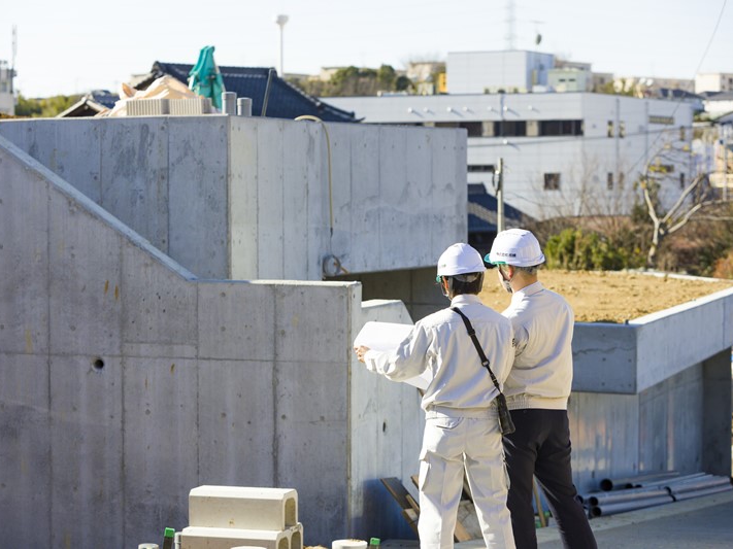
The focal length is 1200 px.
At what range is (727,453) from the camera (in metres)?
21.9

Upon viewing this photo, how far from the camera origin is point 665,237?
43.6m

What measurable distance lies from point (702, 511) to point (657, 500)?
195 cm

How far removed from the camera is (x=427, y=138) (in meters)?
15.5

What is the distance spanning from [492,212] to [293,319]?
137 ft

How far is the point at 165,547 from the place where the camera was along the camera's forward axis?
7.91 meters

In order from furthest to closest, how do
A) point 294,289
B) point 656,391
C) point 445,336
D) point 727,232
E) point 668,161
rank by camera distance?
point 668,161, point 727,232, point 656,391, point 294,289, point 445,336

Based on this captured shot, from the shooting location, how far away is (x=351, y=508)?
9.98m

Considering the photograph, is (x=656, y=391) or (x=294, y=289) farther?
(x=656, y=391)

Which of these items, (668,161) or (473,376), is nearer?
(473,376)

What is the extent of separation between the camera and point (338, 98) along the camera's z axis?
6549 cm

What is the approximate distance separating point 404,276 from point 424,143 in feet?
9.94

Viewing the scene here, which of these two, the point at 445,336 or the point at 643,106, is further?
the point at 643,106

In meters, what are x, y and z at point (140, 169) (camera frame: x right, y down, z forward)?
(-2.28, -1.06, 12.07)

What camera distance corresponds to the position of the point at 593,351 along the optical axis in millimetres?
14937

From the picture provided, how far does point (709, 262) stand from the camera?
43.6 metres

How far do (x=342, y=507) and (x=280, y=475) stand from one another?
1.98 feet

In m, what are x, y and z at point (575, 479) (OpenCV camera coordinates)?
(2.84, 2.78, 16.30)

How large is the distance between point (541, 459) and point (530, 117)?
6041cm

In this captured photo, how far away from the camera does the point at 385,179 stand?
14.7 metres

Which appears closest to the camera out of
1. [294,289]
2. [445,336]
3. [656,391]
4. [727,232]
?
[445,336]

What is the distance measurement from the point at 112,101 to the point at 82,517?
912 inches

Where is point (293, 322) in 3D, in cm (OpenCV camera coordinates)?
(-61, 41, 1006)
